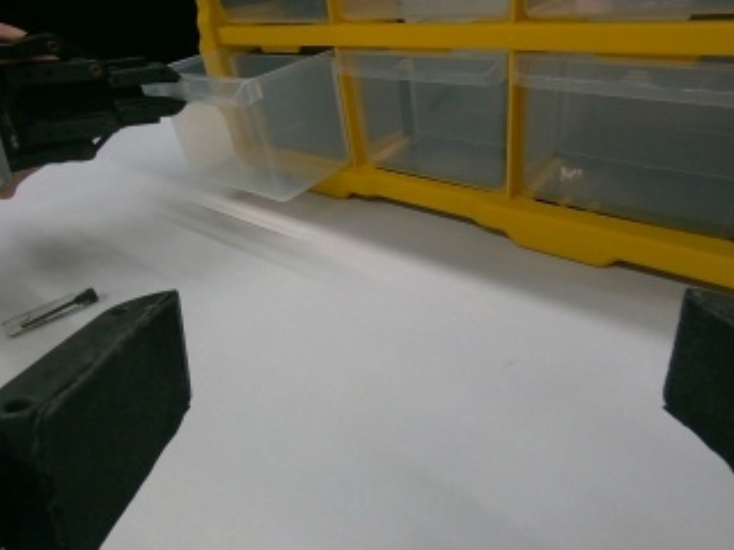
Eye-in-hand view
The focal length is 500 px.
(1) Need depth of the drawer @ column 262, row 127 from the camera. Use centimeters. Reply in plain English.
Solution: The z-distance from the camera to the drawer @ column 262, row 127 is 29.7 cm.
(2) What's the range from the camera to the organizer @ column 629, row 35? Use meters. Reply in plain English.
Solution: The camera is separated from the organizer @ column 629, row 35 by 0.205 m.
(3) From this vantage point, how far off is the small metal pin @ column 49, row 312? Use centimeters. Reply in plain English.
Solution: The small metal pin @ column 49, row 312 lies at roughly 30.0 cm from the camera.
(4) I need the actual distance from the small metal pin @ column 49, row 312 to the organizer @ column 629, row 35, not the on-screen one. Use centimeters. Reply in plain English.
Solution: The distance separating the small metal pin @ column 49, row 312 and the organizer @ column 629, row 35 is roughly 33.8 cm.
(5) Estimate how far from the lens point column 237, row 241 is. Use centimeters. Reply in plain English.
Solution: Seen from the camera, point column 237, row 241 lies at a depth of 34.6 cm.
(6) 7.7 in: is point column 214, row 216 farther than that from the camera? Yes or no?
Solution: yes
